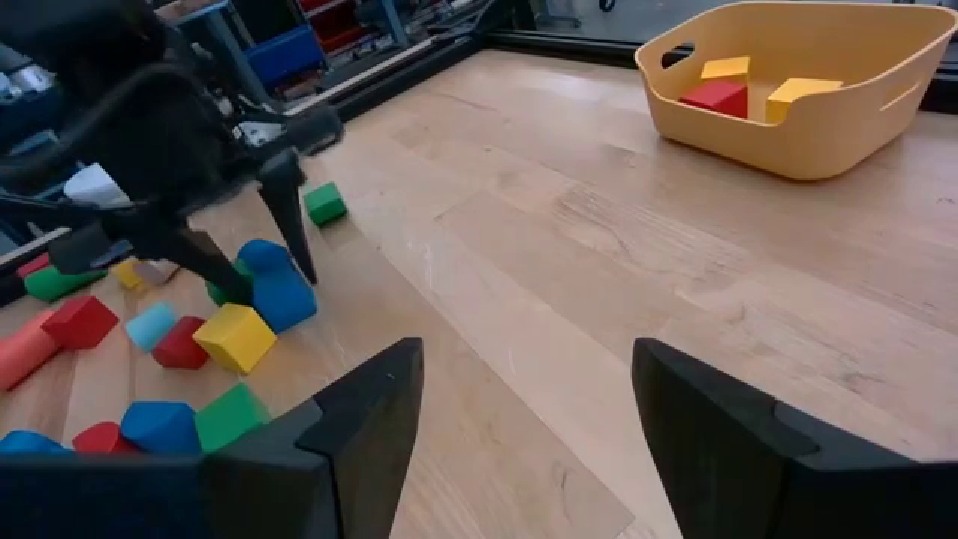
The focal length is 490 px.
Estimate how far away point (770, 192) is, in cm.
28.0
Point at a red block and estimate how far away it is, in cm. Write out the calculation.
Location: (84, 321)
Opposite edges: (61, 306), (100, 340)
Span in the image = √((100 - 61)² + (340 - 306)²) = 52 px
Real span ≈ 4.0 cm
Distance from the camera = focal length × real span / span in the image = 490 × 4.0 / 52 = 37.7 cm
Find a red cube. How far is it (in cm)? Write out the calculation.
Location: (177, 352)
Opposite edges: (180, 319), (180, 367)
Span in the image = 367 - 319 = 48 px
Real span ≈ 3.3 cm
Distance from the camera = focal length × real span / span in the image = 490 × 3.3 / 48 = 33.7 cm
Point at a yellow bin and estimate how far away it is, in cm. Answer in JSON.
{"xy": [870, 45], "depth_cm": 28.7}
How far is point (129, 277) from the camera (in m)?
0.437
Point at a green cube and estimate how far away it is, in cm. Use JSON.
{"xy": [234, 413], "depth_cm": 24.7}
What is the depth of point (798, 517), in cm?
5.8
